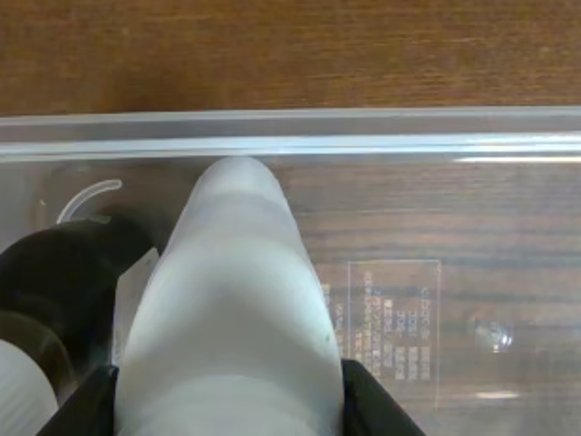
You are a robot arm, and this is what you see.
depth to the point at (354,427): 8 cm.
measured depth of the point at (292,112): 19 cm.
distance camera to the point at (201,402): 8 cm.
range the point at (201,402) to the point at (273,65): 14 cm.
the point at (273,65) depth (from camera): 19 cm.
